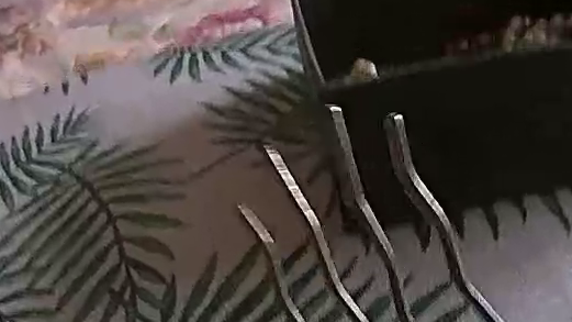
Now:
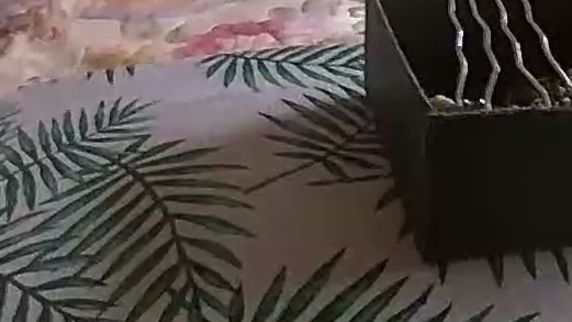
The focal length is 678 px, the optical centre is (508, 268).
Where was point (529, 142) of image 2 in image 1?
[444, 99]
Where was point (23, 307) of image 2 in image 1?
out of view
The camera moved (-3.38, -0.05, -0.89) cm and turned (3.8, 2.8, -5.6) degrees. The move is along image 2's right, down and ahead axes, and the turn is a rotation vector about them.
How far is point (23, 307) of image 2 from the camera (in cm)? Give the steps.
In image 1: out of view, so can't triangulate
Estimated depth ≈ 18.4 cm
